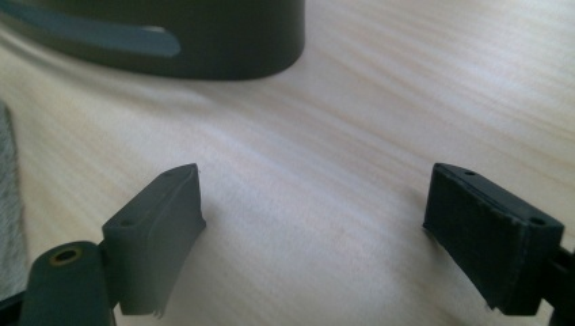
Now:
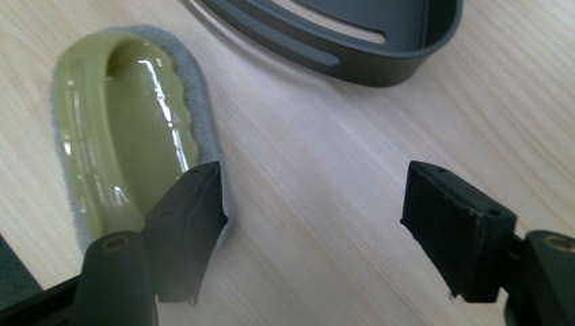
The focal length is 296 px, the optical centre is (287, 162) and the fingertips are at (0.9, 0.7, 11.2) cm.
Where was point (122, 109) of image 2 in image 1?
out of view
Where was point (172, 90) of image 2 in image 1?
out of view
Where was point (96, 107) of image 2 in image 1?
out of view
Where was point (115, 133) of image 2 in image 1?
out of view
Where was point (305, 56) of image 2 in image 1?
[140, 52]
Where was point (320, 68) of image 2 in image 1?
[168, 67]
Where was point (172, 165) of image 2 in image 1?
out of view
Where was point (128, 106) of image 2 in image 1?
out of view
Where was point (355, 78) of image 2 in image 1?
[221, 72]
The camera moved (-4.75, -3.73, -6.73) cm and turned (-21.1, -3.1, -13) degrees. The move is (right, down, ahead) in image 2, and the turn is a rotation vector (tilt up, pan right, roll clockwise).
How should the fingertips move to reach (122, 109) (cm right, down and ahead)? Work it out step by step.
Same point in image 1: out of view, so can't triangulate
Estimated depth: about 13.5 cm
Right of the camera = (x - centre x) * depth / focal length = (122 - 287) * 13.5 / 296 = -7.5 cm
Down from the camera = (y - centre y) * depth / focal length = (109 - 162) * 13.5 / 296 = -2.4 cm
From the fingertips = (right, down, depth) - fingertips = (-7.5, -2.4, 13.5) - (0.9, 0.7, 11.2) = (-8.4, -3.1, 2.3) cm
If I closed now, would that point be between the fingertips? no
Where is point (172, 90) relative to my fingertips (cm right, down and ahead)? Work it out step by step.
Same point in image 1: out of view, so can't triangulate
Estimated depth: about 14.6 cm
Right of the camera = (x - centre x) * depth / focal length = (172 - 287) * 14.6 / 296 = -5.7 cm
Down from the camera = (y - centre y) * depth / focal length = (90 - 162) * 14.6 / 296 = -3.6 cm
From the fingertips = (right, down, depth) - fingertips = (-5.7, -3.6, 14.6) - (0.9, 0.7, 11.2) = (-6.6, -4.3, 3.4) cm
If I closed now, would that point be between the fingertips? no
